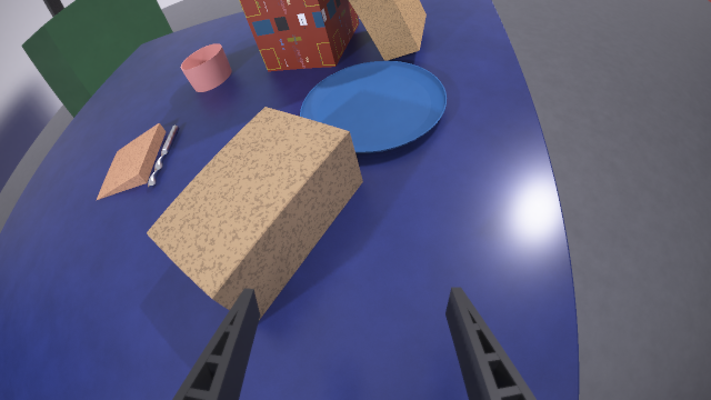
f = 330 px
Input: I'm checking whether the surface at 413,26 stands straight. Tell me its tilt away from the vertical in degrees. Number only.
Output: 19
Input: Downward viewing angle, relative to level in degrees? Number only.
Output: 52
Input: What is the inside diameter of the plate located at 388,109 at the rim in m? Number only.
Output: 0.144
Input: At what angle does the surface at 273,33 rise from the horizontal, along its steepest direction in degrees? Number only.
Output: 90
